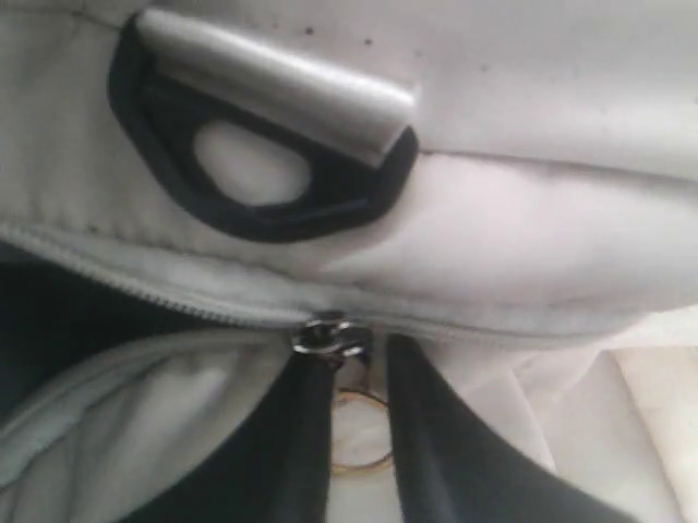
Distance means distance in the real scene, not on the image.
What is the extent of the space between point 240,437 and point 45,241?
52mm

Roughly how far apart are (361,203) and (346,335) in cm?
3.2

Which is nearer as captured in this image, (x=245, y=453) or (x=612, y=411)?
(x=245, y=453)

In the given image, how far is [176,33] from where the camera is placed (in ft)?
0.264

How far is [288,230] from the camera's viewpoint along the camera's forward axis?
9.1 cm

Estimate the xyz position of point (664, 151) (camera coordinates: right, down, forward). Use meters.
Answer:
(0.054, -0.015, 0.092)

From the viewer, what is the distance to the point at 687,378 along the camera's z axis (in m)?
0.194

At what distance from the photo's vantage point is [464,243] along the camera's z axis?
9.8 cm

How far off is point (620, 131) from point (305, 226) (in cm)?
5.5

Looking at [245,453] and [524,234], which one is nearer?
[245,453]

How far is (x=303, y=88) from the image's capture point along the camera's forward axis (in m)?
0.082

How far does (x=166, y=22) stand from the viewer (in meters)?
0.080

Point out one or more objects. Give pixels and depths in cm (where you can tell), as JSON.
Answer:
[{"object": "metal zipper slider", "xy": [324, 336], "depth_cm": 10.9}, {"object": "black D-ring clip", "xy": [262, 175]}]

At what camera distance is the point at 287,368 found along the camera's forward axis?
10.2 cm

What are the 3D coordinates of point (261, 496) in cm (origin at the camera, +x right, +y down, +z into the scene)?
(-1.0, 3.1, 6.4)

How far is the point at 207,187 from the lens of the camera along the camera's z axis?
0.091 metres

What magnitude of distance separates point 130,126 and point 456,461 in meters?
0.069

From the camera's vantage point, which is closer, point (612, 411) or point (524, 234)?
point (524, 234)
